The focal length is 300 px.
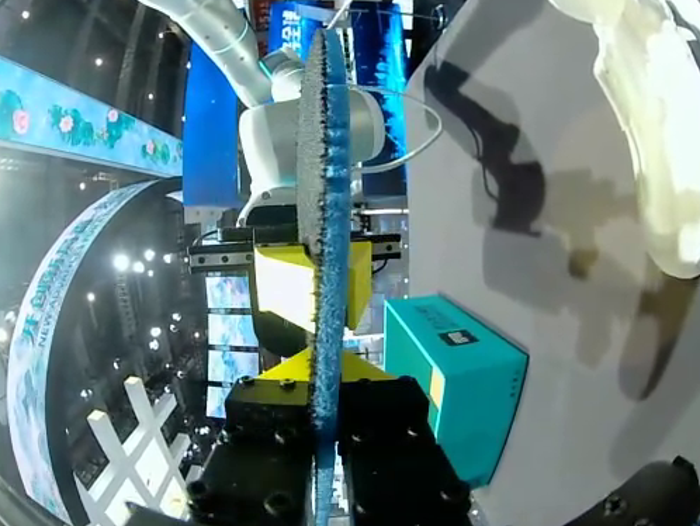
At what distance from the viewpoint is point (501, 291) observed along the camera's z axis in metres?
0.44

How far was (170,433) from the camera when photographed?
4.95 m

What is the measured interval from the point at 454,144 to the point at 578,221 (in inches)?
14.29

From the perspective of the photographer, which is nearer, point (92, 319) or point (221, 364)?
point (92, 319)

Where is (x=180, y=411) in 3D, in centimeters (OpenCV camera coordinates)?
(-384.4, 350.7, 544.4)

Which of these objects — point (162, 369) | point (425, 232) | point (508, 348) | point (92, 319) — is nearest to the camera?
point (508, 348)

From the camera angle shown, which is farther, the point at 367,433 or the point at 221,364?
the point at 221,364

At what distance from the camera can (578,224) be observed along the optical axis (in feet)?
0.86

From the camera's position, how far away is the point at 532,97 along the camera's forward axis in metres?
0.30

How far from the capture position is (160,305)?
17.373 ft

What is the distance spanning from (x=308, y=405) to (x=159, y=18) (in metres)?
7.08

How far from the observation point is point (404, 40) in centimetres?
195.6

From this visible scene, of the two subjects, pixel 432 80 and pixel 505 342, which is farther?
pixel 432 80

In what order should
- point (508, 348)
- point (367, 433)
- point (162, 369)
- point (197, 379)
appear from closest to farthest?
point (367, 433) → point (508, 348) → point (162, 369) → point (197, 379)

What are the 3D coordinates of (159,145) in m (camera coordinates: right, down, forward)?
(-3.526, -2.120, 4.372)

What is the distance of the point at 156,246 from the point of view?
16.947ft

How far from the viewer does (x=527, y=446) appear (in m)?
0.33

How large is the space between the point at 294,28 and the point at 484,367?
8.303 ft

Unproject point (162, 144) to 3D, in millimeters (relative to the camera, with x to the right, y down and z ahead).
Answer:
(-3515, -2172, 4440)

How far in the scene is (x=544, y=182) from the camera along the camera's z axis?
313 mm

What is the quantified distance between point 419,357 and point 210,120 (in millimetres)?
2453

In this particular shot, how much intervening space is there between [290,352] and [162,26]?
277.17 inches

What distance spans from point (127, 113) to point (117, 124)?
0.60m
